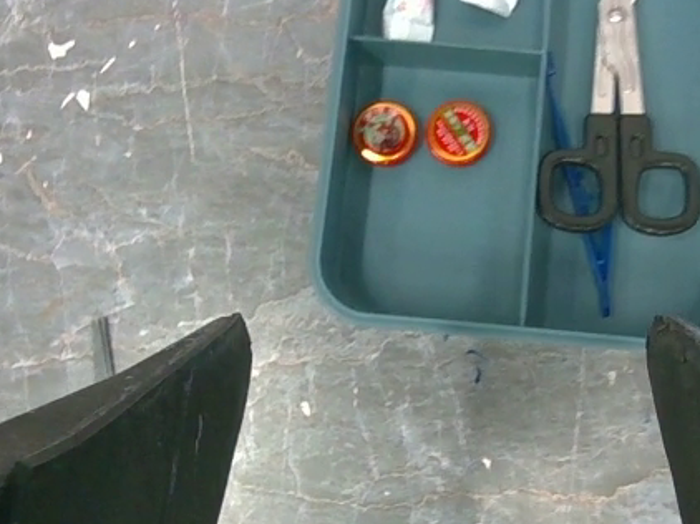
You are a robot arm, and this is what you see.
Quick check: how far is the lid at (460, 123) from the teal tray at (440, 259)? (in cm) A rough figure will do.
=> ~5 cm
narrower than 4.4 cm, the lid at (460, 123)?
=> yes
